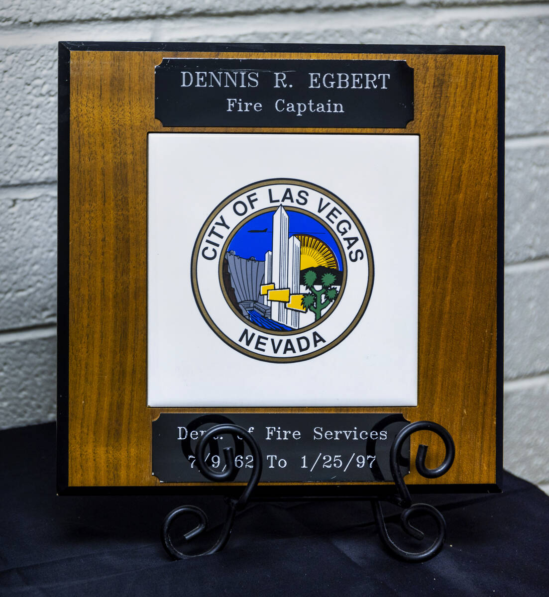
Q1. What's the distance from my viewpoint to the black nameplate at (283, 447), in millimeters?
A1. 471 mm

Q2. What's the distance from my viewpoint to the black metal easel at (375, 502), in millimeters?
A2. 477 mm

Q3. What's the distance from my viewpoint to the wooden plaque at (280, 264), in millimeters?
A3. 472 mm

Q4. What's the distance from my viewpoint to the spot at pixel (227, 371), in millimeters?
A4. 473 mm

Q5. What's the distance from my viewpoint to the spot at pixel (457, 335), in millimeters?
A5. 476 mm

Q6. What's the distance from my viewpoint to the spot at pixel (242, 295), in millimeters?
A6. 472 mm

